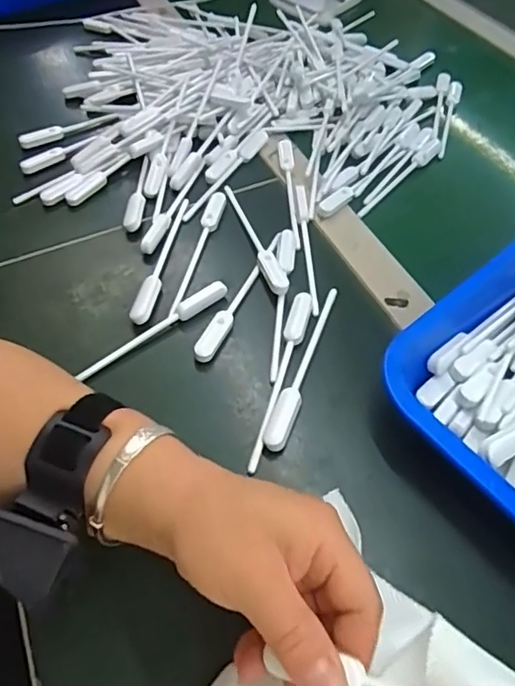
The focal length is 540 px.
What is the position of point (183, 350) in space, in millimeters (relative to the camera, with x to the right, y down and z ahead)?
(-56, 4, 412)

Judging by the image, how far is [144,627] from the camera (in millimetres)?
316

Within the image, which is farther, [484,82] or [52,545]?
[484,82]

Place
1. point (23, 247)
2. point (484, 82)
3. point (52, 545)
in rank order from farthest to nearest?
point (484, 82) → point (23, 247) → point (52, 545)

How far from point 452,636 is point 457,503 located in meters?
0.142

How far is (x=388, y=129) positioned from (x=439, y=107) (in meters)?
0.086

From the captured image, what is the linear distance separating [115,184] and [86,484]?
32.4 centimetres

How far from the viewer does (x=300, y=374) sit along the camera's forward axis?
39.1 cm

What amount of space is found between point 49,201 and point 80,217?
0.120ft

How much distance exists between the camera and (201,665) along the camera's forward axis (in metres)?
0.313

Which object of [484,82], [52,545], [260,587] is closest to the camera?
[260,587]

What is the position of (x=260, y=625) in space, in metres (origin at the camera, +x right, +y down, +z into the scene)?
(0.001, 0.112, 0.237)

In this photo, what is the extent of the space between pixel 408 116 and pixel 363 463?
394 mm

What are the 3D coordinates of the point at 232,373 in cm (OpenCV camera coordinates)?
(-1.8, 2.0, 39.7)

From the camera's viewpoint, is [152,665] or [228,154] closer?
[152,665]

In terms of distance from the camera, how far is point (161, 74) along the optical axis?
0.572 metres

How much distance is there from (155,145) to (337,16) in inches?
16.37

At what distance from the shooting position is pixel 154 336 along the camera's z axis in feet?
1.359

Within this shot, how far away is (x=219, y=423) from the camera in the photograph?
376 millimetres

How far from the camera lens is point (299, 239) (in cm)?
46.4

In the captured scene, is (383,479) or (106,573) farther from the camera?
(383,479)

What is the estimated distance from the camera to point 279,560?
24.6 cm

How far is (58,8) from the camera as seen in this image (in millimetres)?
724
